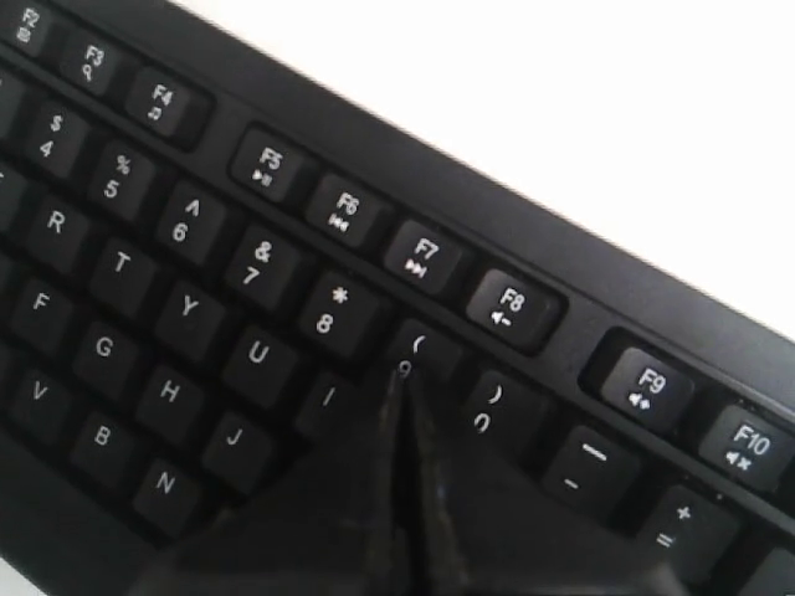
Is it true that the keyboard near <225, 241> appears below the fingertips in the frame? no
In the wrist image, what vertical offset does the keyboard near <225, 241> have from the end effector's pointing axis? up 3.4cm
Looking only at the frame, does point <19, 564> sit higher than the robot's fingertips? no
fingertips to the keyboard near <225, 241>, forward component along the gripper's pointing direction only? 2.7cm
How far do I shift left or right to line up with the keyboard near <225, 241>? left 3.9cm
